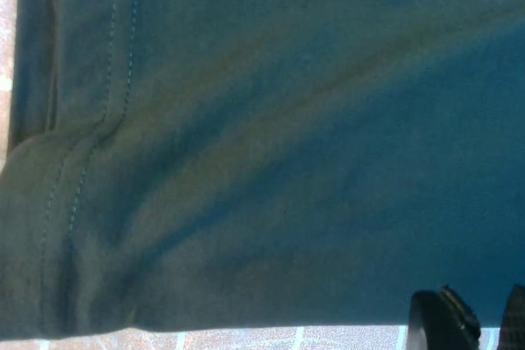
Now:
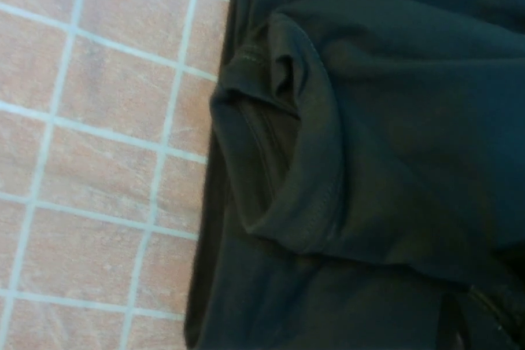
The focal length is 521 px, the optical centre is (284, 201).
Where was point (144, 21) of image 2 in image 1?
out of view
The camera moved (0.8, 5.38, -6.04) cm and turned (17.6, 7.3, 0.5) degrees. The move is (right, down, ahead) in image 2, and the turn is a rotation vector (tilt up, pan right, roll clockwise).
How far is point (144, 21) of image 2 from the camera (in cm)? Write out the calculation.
In image 1: out of view, so can't triangulate
Estimated depth ≈ 24.0 cm
